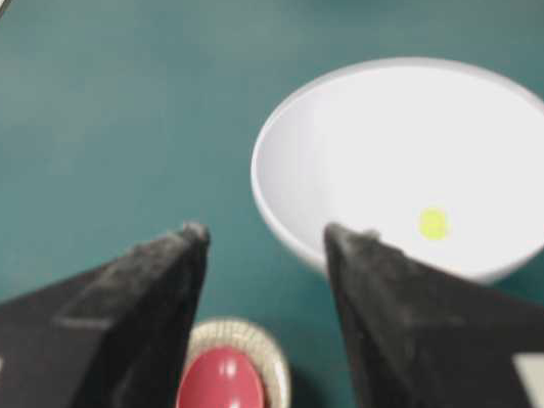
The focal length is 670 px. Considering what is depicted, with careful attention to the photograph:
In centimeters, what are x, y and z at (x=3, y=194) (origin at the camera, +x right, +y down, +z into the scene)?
(-17.3, -0.6, 43.0)

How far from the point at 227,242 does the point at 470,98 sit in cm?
15.9

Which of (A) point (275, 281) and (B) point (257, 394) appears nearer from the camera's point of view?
(B) point (257, 394)

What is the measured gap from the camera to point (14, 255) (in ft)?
1.29

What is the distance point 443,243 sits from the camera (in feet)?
1.17

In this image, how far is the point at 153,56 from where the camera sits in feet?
1.71

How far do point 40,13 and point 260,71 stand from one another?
22.2 centimetres

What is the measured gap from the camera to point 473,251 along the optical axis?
34.4cm

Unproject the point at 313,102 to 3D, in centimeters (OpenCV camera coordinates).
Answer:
(2.3, -5.7, 37.7)

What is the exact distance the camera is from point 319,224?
0.36 meters

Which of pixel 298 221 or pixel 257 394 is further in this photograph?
pixel 298 221

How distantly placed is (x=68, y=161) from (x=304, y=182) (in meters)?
0.17

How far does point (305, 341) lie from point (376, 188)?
10.5 cm

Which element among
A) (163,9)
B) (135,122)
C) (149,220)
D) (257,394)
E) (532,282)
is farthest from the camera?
(163,9)

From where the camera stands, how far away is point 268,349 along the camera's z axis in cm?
30.0

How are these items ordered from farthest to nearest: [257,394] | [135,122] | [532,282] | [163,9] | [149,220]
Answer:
[163,9]
[135,122]
[149,220]
[532,282]
[257,394]

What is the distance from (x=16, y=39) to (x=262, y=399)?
0.41 m

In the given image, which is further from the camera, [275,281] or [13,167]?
[13,167]

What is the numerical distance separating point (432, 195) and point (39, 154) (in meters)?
0.26

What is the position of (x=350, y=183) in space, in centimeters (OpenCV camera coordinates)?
(4.6, -1.2, 38.8)

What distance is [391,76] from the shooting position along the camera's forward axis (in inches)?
15.06

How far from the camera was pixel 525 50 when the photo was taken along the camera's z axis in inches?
19.00

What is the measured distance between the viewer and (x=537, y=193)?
327mm
